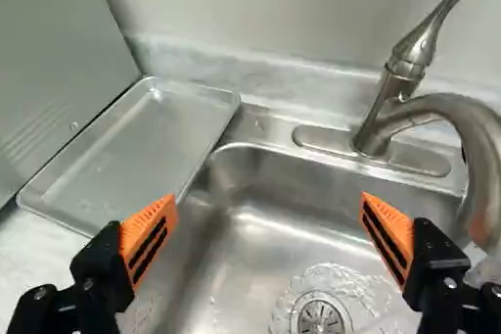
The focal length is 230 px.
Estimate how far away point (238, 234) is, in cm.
49.3
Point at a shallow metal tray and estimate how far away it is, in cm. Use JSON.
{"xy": [143, 151], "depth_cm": 40.1}
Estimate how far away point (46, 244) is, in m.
0.31
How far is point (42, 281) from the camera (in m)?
0.28
